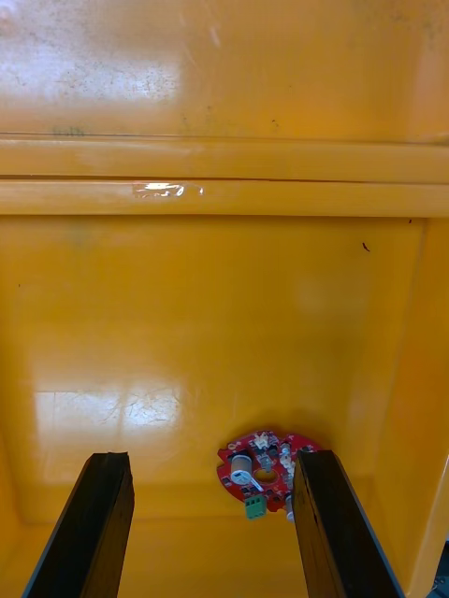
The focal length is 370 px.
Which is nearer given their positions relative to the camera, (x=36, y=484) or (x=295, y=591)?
(x=295, y=591)

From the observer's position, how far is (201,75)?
20.3 cm

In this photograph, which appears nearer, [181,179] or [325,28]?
[181,179]

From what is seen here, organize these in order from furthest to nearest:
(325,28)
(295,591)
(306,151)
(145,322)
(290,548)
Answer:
(290,548)
(295,591)
(145,322)
(325,28)
(306,151)

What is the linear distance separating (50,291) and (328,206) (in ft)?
0.596

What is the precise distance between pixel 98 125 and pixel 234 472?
25.4 centimetres

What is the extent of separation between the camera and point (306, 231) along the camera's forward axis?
0.770 ft

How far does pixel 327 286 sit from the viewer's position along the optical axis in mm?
248

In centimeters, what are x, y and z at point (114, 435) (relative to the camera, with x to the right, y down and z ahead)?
(-7.9, 11.4, 28.5)

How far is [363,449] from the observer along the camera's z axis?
29.8 centimetres

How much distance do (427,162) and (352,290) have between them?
0.343 ft

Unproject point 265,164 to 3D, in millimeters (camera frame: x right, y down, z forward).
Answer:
(22, -54, 160)

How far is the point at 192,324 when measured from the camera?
0.254 metres

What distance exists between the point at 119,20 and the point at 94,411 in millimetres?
253

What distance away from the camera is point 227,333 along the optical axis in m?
0.257

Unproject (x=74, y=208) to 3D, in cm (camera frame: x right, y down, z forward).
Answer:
(-6.3, -3.6, 16.3)

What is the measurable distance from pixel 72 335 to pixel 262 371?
13.7 cm

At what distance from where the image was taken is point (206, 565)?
291mm

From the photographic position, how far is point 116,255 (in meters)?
0.236

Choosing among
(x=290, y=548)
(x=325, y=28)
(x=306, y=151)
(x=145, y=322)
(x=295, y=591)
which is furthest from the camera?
(x=290, y=548)

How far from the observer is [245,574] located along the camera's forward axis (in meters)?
0.287

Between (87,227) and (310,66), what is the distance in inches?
6.31

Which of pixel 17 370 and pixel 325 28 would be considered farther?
pixel 17 370
